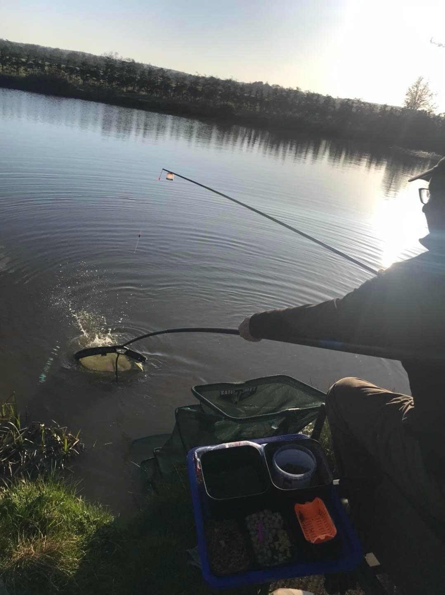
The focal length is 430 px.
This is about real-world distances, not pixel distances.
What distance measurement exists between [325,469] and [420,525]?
486 millimetres

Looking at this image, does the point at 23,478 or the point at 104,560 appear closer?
the point at 104,560

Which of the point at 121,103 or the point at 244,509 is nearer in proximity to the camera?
the point at 244,509

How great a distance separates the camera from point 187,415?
2838 mm

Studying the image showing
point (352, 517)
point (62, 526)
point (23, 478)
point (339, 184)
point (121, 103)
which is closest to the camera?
point (352, 517)

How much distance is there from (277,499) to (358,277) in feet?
21.9

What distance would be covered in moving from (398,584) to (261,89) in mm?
54477

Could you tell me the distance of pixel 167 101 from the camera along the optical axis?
42.3m

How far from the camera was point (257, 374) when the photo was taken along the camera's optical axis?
4.93 meters

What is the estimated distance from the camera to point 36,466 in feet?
10.7

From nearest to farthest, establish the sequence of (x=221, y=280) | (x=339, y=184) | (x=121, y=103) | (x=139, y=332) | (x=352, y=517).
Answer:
(x=352, y=517) < (x=139, y=332) < (x=221, y=280) < (x=339, y=184) < (x=121, y=103)

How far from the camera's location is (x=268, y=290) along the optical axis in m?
7.04

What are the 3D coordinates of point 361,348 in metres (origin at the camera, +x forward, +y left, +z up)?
(1.71, -0.56, -0.20)

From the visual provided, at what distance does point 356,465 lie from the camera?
2.10 m

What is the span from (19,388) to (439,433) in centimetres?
380

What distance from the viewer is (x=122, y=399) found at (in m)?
4.22

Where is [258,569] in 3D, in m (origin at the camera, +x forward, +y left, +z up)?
(1.81, -0.15, -1.15)

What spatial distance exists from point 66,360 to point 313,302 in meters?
3.95

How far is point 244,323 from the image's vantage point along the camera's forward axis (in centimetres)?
218

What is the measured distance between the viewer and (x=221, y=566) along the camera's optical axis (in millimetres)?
1833

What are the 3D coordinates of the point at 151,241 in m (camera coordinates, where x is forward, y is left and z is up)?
(8.30, 1.38, 1.10)

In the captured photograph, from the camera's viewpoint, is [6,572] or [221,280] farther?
[221,280]

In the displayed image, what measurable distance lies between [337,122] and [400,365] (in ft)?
142
